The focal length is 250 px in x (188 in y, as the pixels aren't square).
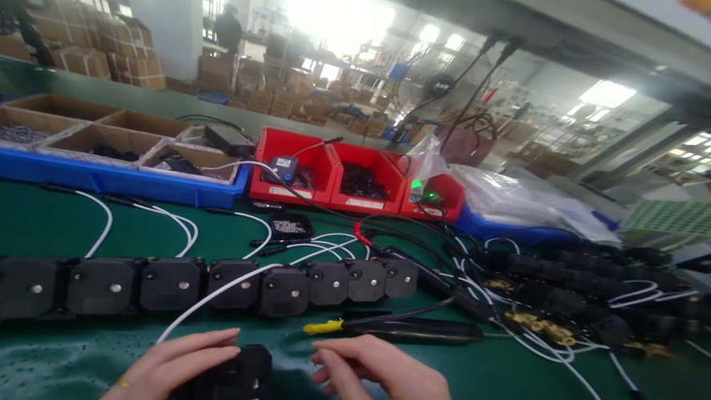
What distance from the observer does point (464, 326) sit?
34.8 cm

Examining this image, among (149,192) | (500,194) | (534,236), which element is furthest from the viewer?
(534,236)

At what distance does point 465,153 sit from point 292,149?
783 millimetres

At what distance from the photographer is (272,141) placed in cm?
57.9

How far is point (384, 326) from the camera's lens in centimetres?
30.2

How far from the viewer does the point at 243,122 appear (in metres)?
1.23

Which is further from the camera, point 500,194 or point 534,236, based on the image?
point 534,236

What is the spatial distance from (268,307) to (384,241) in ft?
1.05

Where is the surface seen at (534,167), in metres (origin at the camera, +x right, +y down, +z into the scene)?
(0.710, -0.160, 1.244)

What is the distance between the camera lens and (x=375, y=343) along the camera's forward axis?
0.18m

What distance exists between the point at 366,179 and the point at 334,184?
5.80 inches

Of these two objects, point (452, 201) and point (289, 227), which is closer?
point (289, 227)

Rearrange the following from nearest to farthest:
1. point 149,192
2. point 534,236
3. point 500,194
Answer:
1. point 149,192
2. point 500,194
3. point 534,236

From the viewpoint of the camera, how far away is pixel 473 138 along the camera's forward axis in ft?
3.76

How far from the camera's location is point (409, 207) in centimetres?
60.5

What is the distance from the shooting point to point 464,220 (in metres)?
0.65

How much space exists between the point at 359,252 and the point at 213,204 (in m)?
0.28

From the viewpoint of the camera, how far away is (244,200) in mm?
439

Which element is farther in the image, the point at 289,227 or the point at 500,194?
the point at 500,194

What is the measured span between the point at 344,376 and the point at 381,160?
0.58m

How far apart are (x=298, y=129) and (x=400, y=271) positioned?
2.818 ft

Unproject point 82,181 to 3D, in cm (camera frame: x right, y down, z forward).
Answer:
(-40.0, -4.1, 31.1)

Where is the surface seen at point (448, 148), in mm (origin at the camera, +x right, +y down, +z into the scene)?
(354, -263, 1165)
